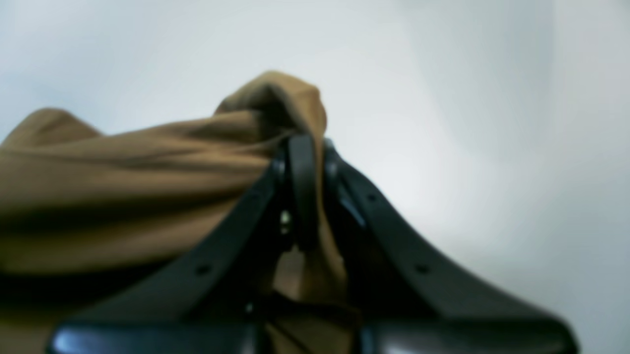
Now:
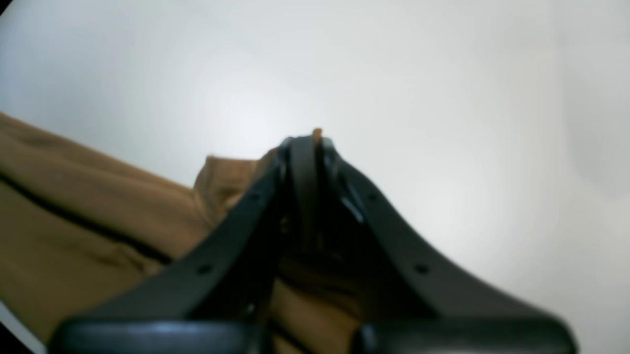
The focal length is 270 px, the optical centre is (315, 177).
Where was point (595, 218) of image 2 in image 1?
[491, 210]
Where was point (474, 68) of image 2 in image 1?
[332, 78]
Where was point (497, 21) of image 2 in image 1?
[344, 21]
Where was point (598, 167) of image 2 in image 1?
[478, 151]
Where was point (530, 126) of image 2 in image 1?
[403, 126]
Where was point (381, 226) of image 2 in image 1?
on the gripper
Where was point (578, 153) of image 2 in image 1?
[456, 142]
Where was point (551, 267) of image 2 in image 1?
hidden
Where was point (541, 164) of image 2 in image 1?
[423, 167]
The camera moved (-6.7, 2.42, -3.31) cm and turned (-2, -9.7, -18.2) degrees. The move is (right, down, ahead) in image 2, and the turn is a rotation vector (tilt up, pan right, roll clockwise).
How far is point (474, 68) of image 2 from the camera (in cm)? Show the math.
Same point in image 1: (332, 78)
Lens distortion: small
Without the rotation = (332, 78) rotated by (2, 9.7, 18.2) degrees = (412, 82)
Disparity in x = 412 − 474 = -62 px
Pixels from centre = 412 − 315 = 97 px
Depth = (focal length × move right − pixels from centre × move ahead) / disparity = (270 × (-6.7) − 97 × (-3.31)) / (-62) = (-1809 − (-321.07)) / (-62) = -1487.93 / (-62) = 24.0 cm
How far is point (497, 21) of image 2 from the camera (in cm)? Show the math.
Same point in image 1: (344, 21)
Lens distortion: small
Without the rotation = (344, 21) rotated by (2, 9.7, 18.2) degrees = (445, 26)
Disparity in x = 445 − 497 = -52 px
Pixels from centre = 445 − 315 = 130 px
Depth = (focal length × move right − pixels from centre × move ahead) / disparity = (270 × (-6.7) − 130 × (-3.31)) / (-52) = (-1809 − (-430.3)) / (-52) = -1378.7 / (-52) = 26.5 cm
